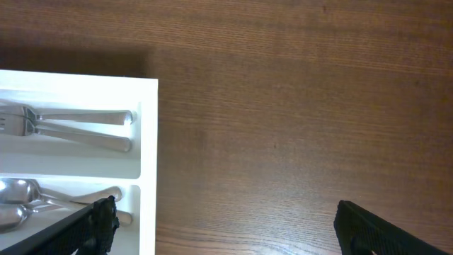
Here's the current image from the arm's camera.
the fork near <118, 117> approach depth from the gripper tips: 0.21 m.
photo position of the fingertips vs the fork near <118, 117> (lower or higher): Lower.
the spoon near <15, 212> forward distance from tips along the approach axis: 0.16 m.
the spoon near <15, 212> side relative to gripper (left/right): Left.
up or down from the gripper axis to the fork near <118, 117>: Down.
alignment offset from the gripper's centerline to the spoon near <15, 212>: 0.28 m left and 0.16 m down.
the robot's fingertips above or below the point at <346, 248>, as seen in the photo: Above.
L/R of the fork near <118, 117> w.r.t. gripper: Left.
